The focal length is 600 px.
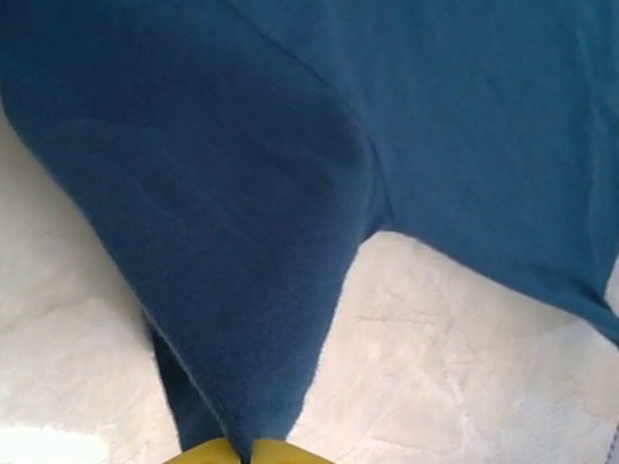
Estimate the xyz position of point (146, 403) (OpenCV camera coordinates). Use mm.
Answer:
(-64, 67, 226)

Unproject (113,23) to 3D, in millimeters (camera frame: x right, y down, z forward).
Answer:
(-61, -65, 182)

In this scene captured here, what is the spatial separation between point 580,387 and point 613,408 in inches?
5.27

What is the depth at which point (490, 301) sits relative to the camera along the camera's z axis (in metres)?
0.427

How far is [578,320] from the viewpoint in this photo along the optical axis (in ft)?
1.842

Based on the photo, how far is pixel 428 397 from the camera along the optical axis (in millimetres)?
389

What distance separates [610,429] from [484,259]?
438 millimetres

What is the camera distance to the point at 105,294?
20.5 cm

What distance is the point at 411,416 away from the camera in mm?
377

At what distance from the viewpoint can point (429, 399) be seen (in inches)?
15.39

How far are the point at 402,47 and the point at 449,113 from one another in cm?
5.7

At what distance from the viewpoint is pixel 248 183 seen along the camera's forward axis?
217 millimetres

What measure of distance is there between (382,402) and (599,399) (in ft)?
1.358

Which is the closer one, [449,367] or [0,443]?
[0,443]

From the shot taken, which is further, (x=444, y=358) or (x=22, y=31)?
(x=444, y=358)

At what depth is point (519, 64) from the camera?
1.269 feet

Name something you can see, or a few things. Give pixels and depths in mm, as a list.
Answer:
- t-shirt (221, 184): 208 mm
